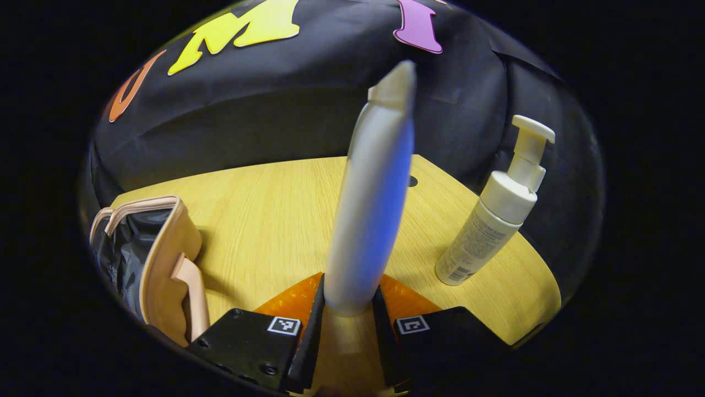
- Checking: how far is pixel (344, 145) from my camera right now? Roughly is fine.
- The camera is 411 mm from pixel (344, 145).
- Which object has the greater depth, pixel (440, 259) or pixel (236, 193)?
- Looks like pixel (236, 193).
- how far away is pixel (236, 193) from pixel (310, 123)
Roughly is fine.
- Around 230 mm.
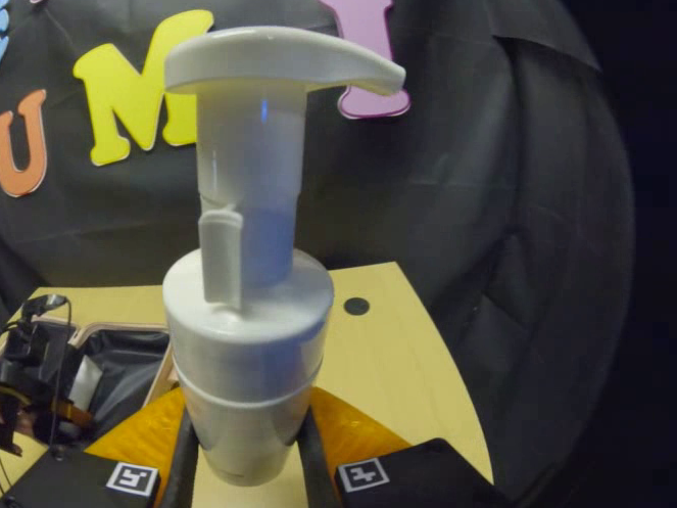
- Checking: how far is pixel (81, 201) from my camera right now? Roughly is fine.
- The camera is 619 mm from pixel (81, 201).
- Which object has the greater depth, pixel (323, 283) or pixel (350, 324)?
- Looks like pixel (350, 324).
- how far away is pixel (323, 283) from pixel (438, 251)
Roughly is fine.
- Around 821 mm.
